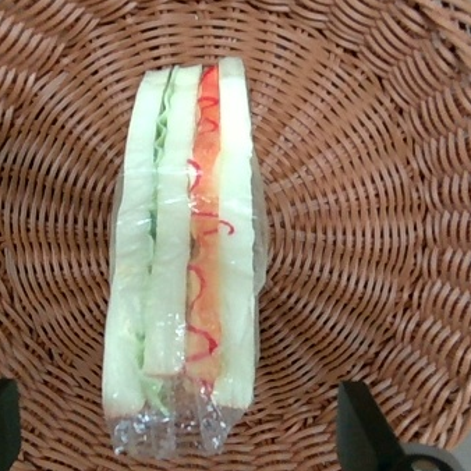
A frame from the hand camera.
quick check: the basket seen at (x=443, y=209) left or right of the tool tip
Right.
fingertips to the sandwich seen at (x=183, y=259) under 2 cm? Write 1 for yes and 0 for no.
0
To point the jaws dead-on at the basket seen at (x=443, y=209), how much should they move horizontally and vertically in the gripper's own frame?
12.0 cm right, then 3.9 cm up.
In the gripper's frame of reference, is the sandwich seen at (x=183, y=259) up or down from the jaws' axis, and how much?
3.5 cm up.
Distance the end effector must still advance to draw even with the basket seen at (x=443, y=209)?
10.4 cm.
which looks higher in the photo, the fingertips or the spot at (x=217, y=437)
The fingertips.
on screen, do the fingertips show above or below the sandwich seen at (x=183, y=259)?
Below.
